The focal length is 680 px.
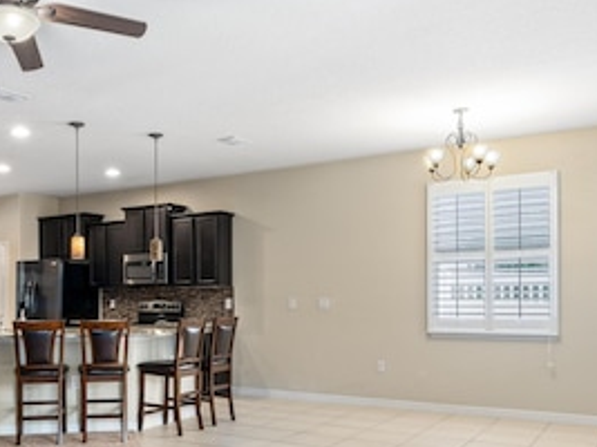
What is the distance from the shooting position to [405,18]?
3.93 m

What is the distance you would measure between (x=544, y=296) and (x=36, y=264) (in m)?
6.11

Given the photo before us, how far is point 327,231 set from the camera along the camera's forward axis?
7.53 meters

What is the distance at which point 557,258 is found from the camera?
642 centimetres

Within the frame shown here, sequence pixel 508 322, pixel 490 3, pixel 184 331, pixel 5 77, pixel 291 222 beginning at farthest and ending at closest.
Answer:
pixel 291 222
pixel 508 322
pixel 184 331
pixel 5 77
pixel 490 3

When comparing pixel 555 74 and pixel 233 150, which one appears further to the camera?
pixel 233 150

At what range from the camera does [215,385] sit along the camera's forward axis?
617 centimetres

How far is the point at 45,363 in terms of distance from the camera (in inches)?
194

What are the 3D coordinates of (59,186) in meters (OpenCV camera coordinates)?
(-3.23, -0.49, 8.87)

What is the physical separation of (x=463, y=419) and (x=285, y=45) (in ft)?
12.8

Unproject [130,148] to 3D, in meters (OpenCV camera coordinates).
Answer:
(-1.71, -0.74, 6.78)

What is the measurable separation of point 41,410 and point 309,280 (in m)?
3.30

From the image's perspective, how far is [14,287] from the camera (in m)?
9.06

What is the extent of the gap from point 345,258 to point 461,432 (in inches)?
91.1

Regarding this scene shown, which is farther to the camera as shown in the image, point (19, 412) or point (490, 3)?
point (19, 412)

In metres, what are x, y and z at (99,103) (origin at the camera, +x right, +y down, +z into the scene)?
(-1.56, -0.92, 5.25)

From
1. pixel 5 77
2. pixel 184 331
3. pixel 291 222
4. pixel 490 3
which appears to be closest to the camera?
pixel 490 3

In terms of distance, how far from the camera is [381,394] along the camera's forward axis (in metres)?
7.02

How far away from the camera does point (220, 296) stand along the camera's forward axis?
26.8ft

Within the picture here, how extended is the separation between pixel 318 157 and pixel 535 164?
206 cm

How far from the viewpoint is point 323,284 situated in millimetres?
7486

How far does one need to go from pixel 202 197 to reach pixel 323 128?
2.70 metres

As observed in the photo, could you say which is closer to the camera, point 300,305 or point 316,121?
point 316,121
